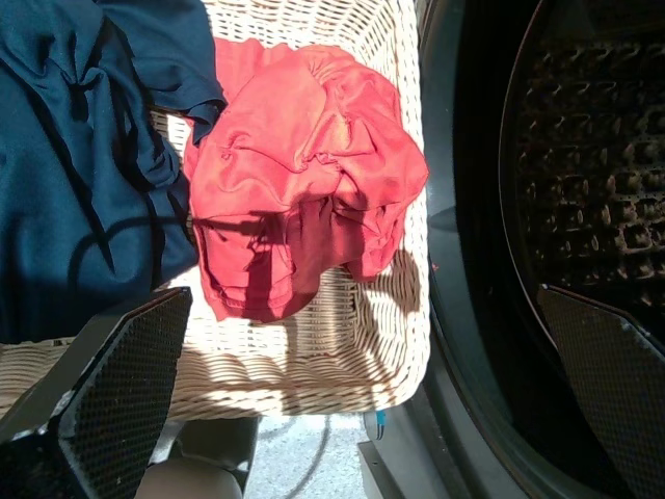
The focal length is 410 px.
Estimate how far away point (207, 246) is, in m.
0.28
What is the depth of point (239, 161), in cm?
25.7
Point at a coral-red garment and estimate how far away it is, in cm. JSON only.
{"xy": [301, 177], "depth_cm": 25.9}
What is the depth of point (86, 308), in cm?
24.0
